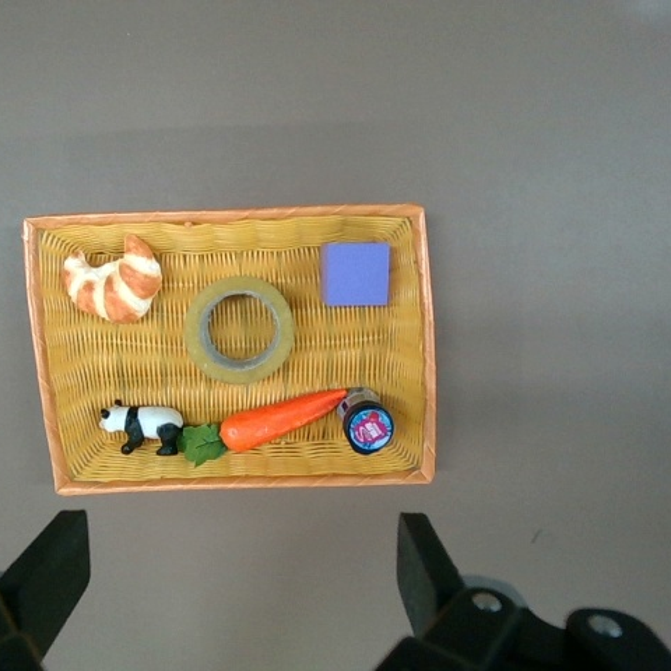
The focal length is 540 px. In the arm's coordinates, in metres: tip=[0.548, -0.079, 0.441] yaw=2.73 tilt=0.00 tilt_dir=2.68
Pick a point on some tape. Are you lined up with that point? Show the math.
Tape: at (236, 371)
Going straight down, the gripper lands at: (266, 367)
Gap right in the image ≈ -0.029 m
Gap up in the image ≈ -0.003 m
Image right, in the arm's axes = (cos(yaw), sin(yaw)) = (cos(2.73), sin(2.73)) = (-0.916, 0.400)
Image up, in the arm's axes = (-sin(yaw), cos(yaw)) = (-0.400, -0.916)
Move = gap right * image right + gap up * image up = -0.029 * (-0.916, 0.400) + (-0.003) * (-0.400, -0.916) = (0.028, -0.009) m
New position = tip + move = (0.548, -0.079) + (0.028, -0.009) = (0.576, -0.088) m
Distance to move = sqrt(0.028^2 + (-0.009)^2) = 0.029 m
Lined up (within 0.02 m)? 0.029 >= 0.02, so no
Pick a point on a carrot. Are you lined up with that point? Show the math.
Carrot: at (255, 427)
Going straight down, the gripper lands at: (266, 367)
Gap right in the image ≈ -0.013 m
Gap up in the image ≈ -0.066 m
Image right, in the arm's axes = (cos(yaw), sin(yaw)) = (cos(2.73), sin(2.73)) = (-0.916, 0.400)
Image up, in the arm's axes = (-sin(yaw), cos(yaw)) = (-0.400, -0.916)
Move = gap right * image right + gap up * image up = -0.013 * (-0.916, 0.400) + (-0.066) * (-0.400, -0.916) = (0.038, 0.055) m
New position = tip + move = (0.548, -0.079) + (0.038, 0.055) = (0.586, -0.024) m
Distance to move = sqrt(0.038^2 + 0.055^2) = 0.067 m
Lined up (within 0.02 m)? 0.067 >= 0.02, so no
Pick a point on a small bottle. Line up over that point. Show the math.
Small bottle: at (364, 415)
Going straight down, the gripper lands at: (266, 367)
Gap right in the image ≈ 0.095 m
Gap up in the image ≈ -0.043 m
Image right, in the arm's axes = (cos(yaw), sin(yaw)) = (cos(2.73), sin(2.73)) = (-0.916, 0.400)
Image up, in the arm's axes = (-sin(yaw), cos(yaw)) = (-0.400, -0.916)
Move = gap right * image right + gap up * image up = 0.095 * (-0.916, 0.400) + (-0.043) * (-0.400, -0.916) = (-0.070, 0.077) m
New position = tip + move = (0.548, -0.079) + (-0.070, 0.077) = (0.478, -0.002) m
Distance to move = sqrt((-0.070)^2 + 0.077^2) = 0.104 m
Lined up already (within 0.02 m)? 0.104 >= 0.02, so no
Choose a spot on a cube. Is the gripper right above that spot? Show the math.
Cube: at (354, 266)
Going straight down, the gripper lands at: (266, 367)
Gap right in the image ≈ 0.089 m
Gap up in the image ≈ 0.102 m
Image right, in the arm's axes = (cos(yaw), sin(yaw)) = (cos(2.73), sin(2.73)) = (-0.916, 0.400)
Image up, in the arm's axes = (-sin(yaw), cos(yaw)) = (-0.400, -0.916)
Move = gap right * image right + gap up * image up = 0.089 * (-0.916, 0.400) + 0.102 * (-0.400, -0.916) = (-0.122, -0.058) m
New position = tip + move = (0.548, -0.079) + (-0.122, -0.058) = (0.426, -0.137) m
Distance to move = sqrt((-0.122)^2 + (-0.058)^2) = 0.135 m
Lined up (within 0.02 m)? 0.135 >= 0.02, so no
